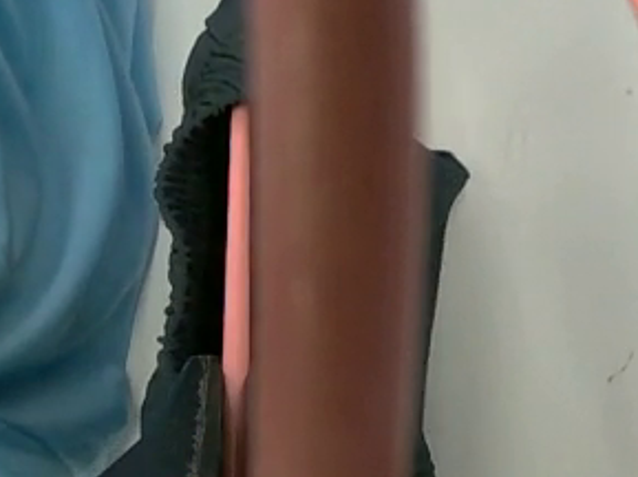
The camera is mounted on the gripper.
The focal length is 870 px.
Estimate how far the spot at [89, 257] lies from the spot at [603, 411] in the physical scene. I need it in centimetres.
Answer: roughly 31.0 centimetres
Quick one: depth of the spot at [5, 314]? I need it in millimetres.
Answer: Around 374 millimetres.
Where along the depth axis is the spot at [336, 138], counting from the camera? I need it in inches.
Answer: 2.5 inches, roughly.
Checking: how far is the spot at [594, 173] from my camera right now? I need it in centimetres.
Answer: Maybe 57.8 centimetres.
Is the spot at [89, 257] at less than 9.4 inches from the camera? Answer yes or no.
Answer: no
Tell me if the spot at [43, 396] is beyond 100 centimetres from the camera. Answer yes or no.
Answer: no
